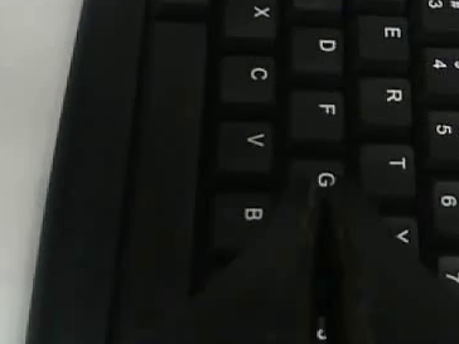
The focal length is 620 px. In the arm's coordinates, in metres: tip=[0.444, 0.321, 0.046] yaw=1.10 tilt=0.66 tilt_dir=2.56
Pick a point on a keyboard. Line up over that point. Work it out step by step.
Keyboard: pixel (323, 3)
Where the gripper would land: (305, 260)
Error right in the image ~ 0.004 m
Error up in the image ~ 0.072 m
Image right, in the arm's axes = (cos(yaw), sin(yaw)) = (cos(1.10), sin(1.10)) = (0.454, 0.891)
Image up, in the arm's axes = (-sin(yaw), cos(yaw)) = (-0.891, 0.454)
Move = error right * image right + error up * image up = 0.004 * (0.454, 0.891) + 0.072 * (-0.891, 0.454) = (-0.062, 0.036) m
New position = tip + move = (0.444, 0.321) + (-0.062, 0.036) = (0.382, 0.357) m
Length of the move = sqrt((-0.062)**2 + 0.036**2) = 0.072 m
Lined up already (within 0.02 m)? 0.072 >= 0.02, so no
